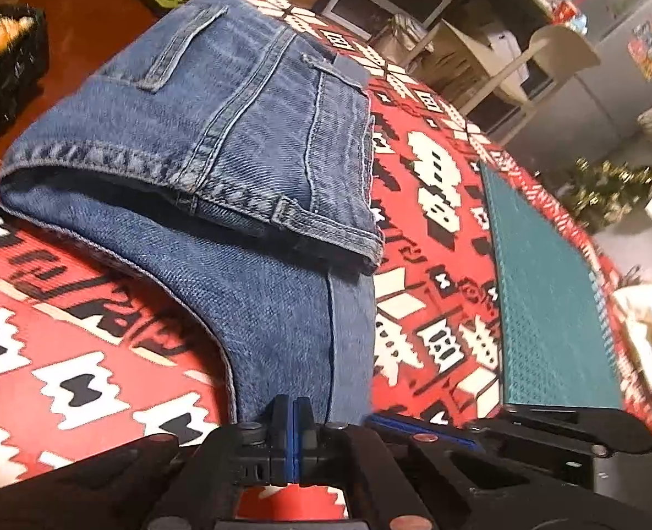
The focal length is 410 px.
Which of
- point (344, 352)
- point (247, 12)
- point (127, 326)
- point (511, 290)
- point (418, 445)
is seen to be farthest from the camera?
point (511, 290)

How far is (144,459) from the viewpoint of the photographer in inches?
2.98

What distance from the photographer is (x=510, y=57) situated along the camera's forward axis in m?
1.452

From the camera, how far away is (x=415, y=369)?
23.6 cm

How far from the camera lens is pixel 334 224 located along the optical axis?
18.9 cm

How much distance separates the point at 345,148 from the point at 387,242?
2.73 inches

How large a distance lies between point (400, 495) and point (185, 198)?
14.0 centimetres

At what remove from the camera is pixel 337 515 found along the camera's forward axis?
16.5 cm

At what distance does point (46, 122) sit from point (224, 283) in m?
0.113

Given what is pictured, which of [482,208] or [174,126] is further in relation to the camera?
[482,208]

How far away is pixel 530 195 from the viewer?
1.688 feet

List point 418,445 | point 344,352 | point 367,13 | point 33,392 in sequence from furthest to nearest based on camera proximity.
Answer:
1. point 367,13
2. point 344,352
3. point 33,392
4. point 418,445

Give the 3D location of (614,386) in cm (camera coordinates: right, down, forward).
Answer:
(37.8, 14.1, 41.6)

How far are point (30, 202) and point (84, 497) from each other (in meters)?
0.137

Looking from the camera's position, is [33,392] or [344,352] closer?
[33,392]

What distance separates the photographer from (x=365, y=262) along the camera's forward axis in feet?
0.636

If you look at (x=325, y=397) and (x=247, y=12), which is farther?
(x=247, y=12)

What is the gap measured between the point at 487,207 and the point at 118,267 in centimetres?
35.4

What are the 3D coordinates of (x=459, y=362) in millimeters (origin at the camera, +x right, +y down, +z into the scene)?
(91, 64, 262)

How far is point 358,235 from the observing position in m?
0.193

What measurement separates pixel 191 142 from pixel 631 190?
1892mm

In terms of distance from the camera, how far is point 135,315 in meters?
0.161

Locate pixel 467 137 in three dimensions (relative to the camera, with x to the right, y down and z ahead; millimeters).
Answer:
(177, -161, 475)
